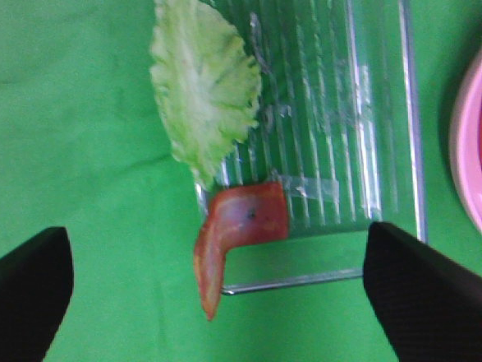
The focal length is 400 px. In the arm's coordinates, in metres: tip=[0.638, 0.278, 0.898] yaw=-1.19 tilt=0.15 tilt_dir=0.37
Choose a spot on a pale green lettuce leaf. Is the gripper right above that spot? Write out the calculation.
Pale green lettuce leaf: pixel (205, 78)
Where the gripper would land: (213, 147)
Error right in the image ≈ -0.005 m
Error up in the image ≈ 0.044 m
Image right, in the arm's axes = (cos(yaw), sin(yaw)) = (cos(-1.19), sin(-1.19)) = (0.372, -0.928)
Image up, in the arm's axes = (-sin(yaw), cos(yaw)) = (0.928, 0.372)
Move = error right · image right + error up · image up = -0.005 · (0.372, -0.928) + 0.044 · (0.928, 0.372) = (0.039, 0.021) m
Target = tip + move = (0.638, 0.278) + (0.039, 0.021) = (0.677, 0.299) m
Distance to move = √(0.039² + 0.021²) = 0.044 m
Lined up (within 0.02 m)? 0.044 ≥ 0.02, so no
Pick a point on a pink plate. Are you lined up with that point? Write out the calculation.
Pink plate: pixel (464, 133)
Where the gripper would land: (213, 147)
Error right in the image ≈ 0.160 m
Error up in the image ≈ 0.012 m
Image right, in the arm's axes = (cos(yaw), sin(yaw)) = (cos(-1.19), sin(-1.19)) = (0.372, -0.928)
Image up, in the arm's axes = (-sin(yaw), cos(yaw)) = (0.928, 0.372)
Move = error right · image right + error up · image up = 0.160 · (0.372, -0.928) + 0.012 · (0.928, 0.372) = (0.071, -0.144) m
Target = tip + move = (0.638, 0.278) + (0.071, -0.144) = (0.709, 0.134) m
Distance to move = √(0.071² + (-0.144)²) = 0.161 m
Lined up (within 0.02 m)? 0.161 ≥ 0.02, so no
